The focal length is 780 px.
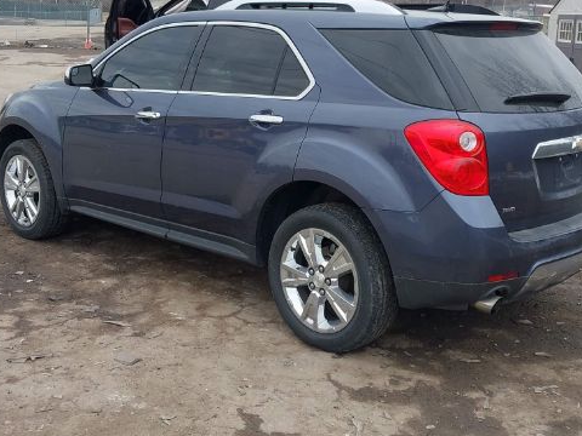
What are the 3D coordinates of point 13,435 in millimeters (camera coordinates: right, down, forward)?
(-1133, 887, 3322)

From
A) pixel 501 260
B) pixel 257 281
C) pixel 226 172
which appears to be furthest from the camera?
pixel 257 281

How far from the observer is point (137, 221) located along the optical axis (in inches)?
201

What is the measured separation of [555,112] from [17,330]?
310 centimetres

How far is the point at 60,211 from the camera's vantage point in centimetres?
571

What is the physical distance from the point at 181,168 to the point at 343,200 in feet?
3.61

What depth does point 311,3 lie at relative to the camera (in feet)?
14.5

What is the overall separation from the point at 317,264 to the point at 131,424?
1.21m

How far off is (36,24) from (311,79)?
48750 mm

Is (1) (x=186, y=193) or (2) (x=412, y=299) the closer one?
(2) (x=412, y=299)

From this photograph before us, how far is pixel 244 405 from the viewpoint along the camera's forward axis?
360 cm

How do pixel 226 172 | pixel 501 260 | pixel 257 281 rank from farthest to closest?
pixel 257 281 → pixel 226 172 → pixel 501 260

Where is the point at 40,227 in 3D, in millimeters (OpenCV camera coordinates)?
(-1824, 61, 5789)

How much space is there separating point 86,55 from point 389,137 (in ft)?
82.1

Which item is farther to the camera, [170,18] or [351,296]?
[170,18]

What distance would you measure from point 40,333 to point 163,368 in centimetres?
82

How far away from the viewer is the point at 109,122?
16.8 ft

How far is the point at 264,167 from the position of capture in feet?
13.8

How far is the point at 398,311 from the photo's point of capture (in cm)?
427

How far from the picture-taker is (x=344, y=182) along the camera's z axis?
382cm

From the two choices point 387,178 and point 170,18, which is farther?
point 170,18

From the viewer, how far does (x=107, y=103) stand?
17.1 feet

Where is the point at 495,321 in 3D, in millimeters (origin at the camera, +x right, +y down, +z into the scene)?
(1222, 617, 4674)
